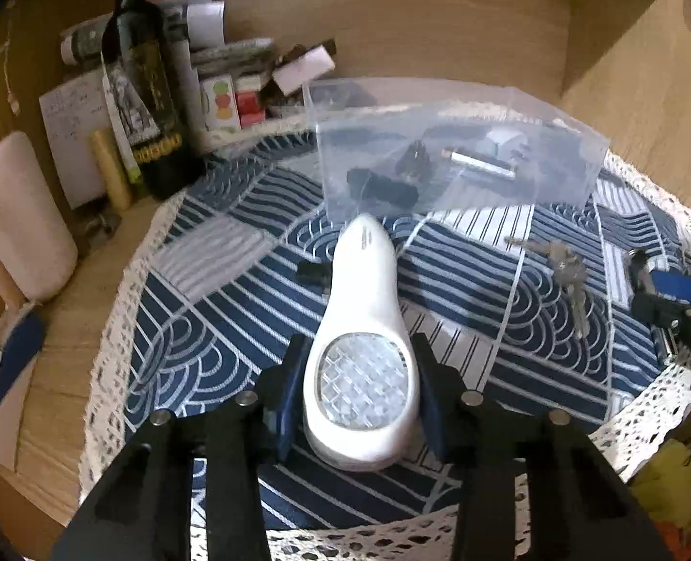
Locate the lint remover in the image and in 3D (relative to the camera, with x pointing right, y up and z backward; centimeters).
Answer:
(360,356), at (0.5, -2.6, -9.8)

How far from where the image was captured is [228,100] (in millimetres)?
267

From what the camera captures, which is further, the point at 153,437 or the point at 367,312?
the point at 367,312

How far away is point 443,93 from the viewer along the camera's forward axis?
27.2 centimetres

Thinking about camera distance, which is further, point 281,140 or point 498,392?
point 281,140

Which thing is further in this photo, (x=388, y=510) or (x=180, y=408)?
(x=180, y=408)

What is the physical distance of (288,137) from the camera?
299mm

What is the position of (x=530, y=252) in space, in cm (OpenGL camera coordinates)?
(12.9, 1.8, -17.8)

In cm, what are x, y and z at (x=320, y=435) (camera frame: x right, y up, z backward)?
(-0.8, -4.8, -8.3)

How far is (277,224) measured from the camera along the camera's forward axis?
0.675 feet

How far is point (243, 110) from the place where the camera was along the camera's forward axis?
0.936ft

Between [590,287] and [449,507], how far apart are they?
0.543ft

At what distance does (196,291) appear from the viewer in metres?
0.162

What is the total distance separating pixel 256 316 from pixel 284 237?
65 mm

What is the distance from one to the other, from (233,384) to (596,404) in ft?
0.586

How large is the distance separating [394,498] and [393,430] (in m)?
0.037

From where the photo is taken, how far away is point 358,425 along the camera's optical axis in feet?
0.269

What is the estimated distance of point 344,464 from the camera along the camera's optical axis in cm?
8.2
